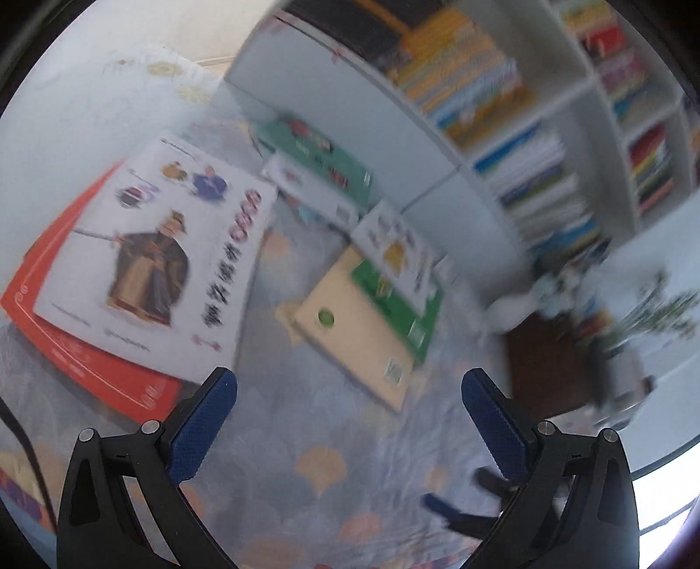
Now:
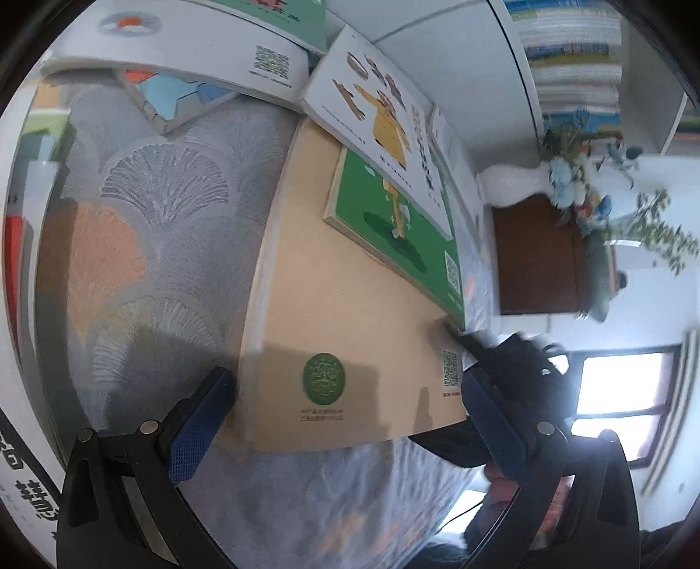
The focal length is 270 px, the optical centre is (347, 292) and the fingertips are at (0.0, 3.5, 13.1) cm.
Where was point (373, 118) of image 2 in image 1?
[385, 250]
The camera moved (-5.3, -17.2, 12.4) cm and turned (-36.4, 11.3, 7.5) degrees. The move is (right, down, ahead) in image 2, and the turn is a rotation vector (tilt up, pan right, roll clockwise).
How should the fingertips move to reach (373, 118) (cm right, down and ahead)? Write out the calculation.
Same point in image 1: (385, 250)
Lens distortion: too large to triangulate
Depth: about 16.6 cm
Right of the camera: about 1.9 cm
Down from the camera: about -12.7 cm
From the fingertips = (right, down, depth) - fingertips = (1.9, -12.7, 16.6) - (0.0, 3.5, 13.1) = (1.9, -16.2, 3.5) cm
Would the fingertips close on that exact spot? no
